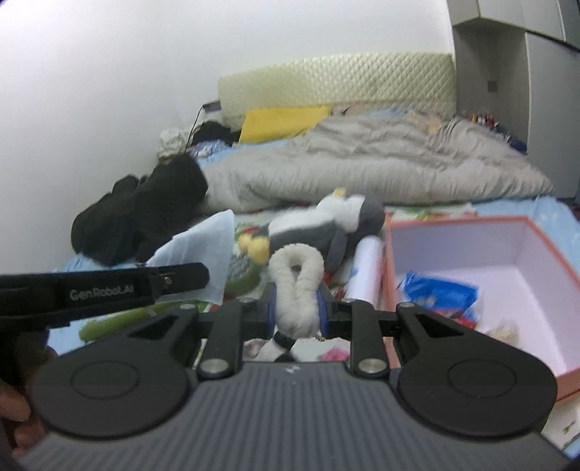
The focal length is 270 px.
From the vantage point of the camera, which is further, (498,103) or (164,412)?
(498,103)

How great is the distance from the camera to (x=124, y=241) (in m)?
0.661

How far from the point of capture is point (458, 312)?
13.15 inches

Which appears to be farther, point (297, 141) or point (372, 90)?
point (372, 90)

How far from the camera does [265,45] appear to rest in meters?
1.741

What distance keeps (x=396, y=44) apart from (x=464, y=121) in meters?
0.959

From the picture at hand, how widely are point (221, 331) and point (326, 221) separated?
1.517 ft

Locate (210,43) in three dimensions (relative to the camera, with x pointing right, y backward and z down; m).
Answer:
(-0.690, -1.772, -1.488)

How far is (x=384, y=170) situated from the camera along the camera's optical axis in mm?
715

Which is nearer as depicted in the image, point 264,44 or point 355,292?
point 355,292

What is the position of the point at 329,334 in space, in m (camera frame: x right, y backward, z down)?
(0.013, -0.096, 0.042)

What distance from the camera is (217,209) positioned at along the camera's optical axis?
85.3 centimetres

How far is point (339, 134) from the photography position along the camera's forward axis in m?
1.096

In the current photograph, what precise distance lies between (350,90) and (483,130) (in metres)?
1.040

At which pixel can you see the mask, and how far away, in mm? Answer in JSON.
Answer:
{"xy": [202, 246], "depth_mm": 198}

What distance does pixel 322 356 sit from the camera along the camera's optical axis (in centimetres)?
36.9

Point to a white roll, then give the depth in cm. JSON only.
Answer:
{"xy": [365, 268], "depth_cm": 45.5}

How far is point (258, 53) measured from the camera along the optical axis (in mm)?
1781

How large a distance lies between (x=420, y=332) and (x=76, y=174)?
5.635 feet

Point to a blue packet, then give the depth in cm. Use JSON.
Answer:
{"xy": [438, 290], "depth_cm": 37.2}
